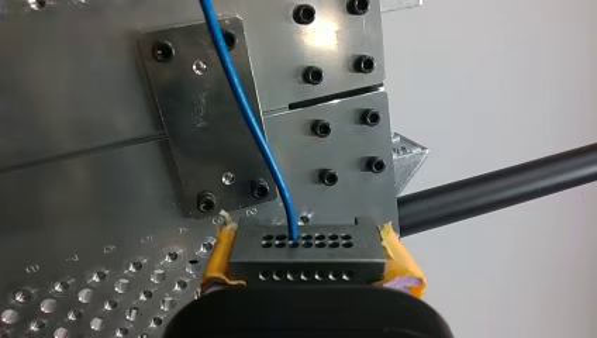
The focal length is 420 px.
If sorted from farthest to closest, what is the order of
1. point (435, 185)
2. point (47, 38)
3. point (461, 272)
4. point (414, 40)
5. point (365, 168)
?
1. point (461, 272)
2. point (435, 185)
3. point (414, 40)
4. point (365, 168)
5. point (47, 38)

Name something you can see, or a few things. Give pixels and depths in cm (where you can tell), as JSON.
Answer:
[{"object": "blue cable", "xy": [242, 106]}, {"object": "black multi-hole connector", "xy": [306, 249]}, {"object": "dark rod", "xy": [492, 186], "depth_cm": 32.5}]

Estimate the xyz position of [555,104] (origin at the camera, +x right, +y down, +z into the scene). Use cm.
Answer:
(19.5, -5.8, 32.6)

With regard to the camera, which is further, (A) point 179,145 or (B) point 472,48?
(B) point 472,48

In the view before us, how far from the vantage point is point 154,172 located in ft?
0.74

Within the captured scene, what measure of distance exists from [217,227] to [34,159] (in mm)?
97

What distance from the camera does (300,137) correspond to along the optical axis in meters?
0.24

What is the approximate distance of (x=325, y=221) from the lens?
0.26 meters

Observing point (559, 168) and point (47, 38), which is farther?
point (559, 168)

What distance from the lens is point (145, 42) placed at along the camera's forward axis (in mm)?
200

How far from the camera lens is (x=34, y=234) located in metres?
0.22

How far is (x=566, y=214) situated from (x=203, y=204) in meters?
0.29

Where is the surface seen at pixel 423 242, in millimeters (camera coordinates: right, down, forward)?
(93, 47, 321)

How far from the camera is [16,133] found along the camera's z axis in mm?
203

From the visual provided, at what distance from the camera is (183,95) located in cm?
21.1

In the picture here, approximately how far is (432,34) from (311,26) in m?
0.10

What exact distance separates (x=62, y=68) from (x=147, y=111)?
0.135 ft

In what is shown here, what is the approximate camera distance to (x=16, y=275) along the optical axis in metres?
0.23
